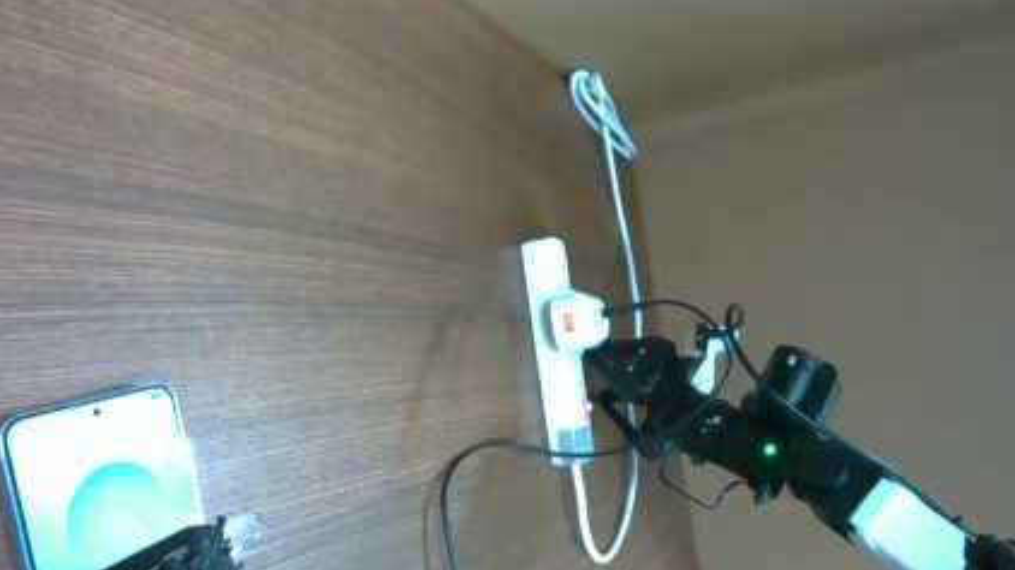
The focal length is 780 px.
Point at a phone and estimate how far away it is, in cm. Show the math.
Position in the image: (97, 450)
Edges: (13, 511), (193, 468)
Size in the image = √((193 − 13)² + (511 − 468)²) = 185 px
Physical size ≈ 7.1 cm
Distance = focal length × physical size / size in the image = 780 × 7.1 / 185 = 29.9 cm
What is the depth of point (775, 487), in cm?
67.9
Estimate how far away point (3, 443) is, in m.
0.267
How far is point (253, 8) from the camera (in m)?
0.429
